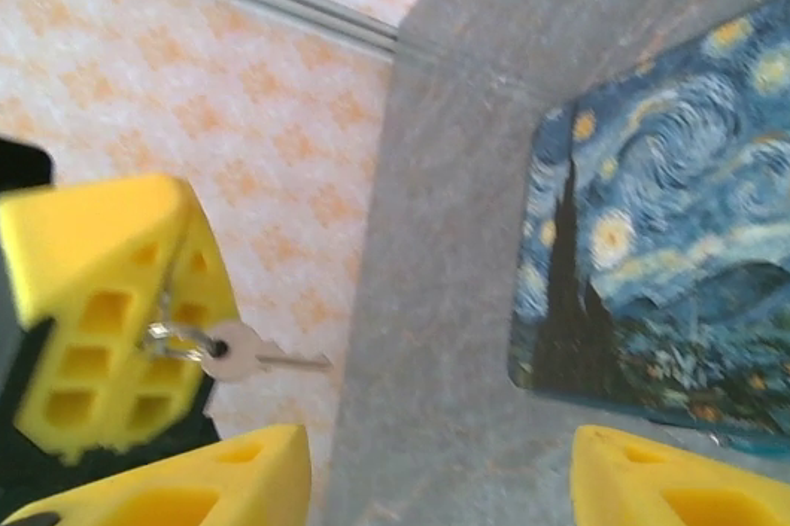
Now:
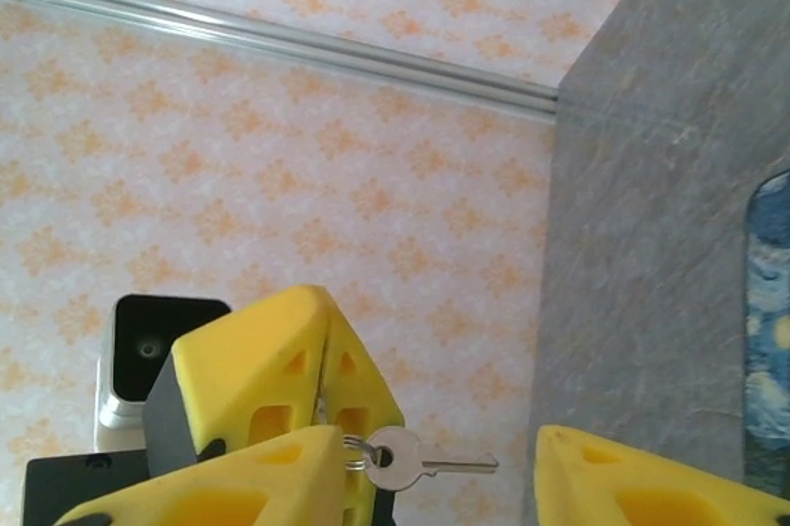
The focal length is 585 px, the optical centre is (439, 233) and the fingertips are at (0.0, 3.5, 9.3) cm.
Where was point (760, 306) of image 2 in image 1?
[534, 212]
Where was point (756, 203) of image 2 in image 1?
[540, 129]
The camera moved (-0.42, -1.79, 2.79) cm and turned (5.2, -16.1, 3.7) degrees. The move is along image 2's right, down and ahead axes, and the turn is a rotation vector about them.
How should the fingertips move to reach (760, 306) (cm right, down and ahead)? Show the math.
In image 1: (534, 212)
Lens distortion: small
Without the rotation = (534, 212) rotated by (-5.2, 16.1, -3.7) degrees = (716, 254)
Parallax in y = 254 - 306 = -52 px
Pixels from centre = 254 - 233 = 21 px
Depth = (focal length · move down - pixels from centre · move ahead) / parallax = (585 · (-1.79) - 21 · 2.79) / (-52) = (-1047.15 - 58.59) / (-52) = -1105.74 / (-52) = 21.3 cm
Right of the camera = (x - centre x) · depth / focal length = (760 - 439) · 21.3 / 585 = 11.7 cm
Down from the camera = (y - centre y) · depth / focal length = (306 - 233) · 21.3 / 585 = 2.7 cm
From the fingertips = (right, down, depth) - fingertips = (11.7, 2.7, 21.3) - (0.0, 3.5, 9.3) = (11.7, -0.8, 12.0) cm
Between the fingers? no
